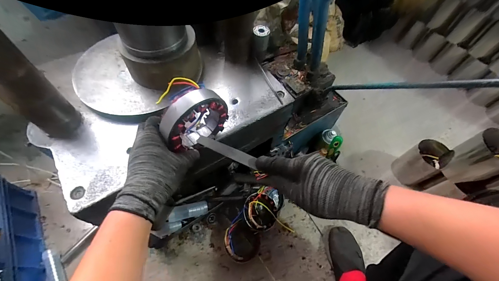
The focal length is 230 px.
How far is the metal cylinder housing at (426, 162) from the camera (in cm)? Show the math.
Opposite edges: (397, 180), (446, 145)
Actual size: about 22.0 cm
Apparent size = sqrt((446 - 397)^2 + (180 - 145)^2) = 60 px
Distance = focal length * actual size / apparent size = 230 * 22.0 / 60 = 84.3 cm
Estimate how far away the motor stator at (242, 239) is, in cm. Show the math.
Opposite edges: (226, 228), (254, 256)
Actual size: about 12.6 cm
Apparent size = sqrt((254 - 226)^2 + (256 - 228)^2) = 40 px
Distance = focal length * actual size / apparent size = 230 * 12.6 / 40 = 72.5 cm
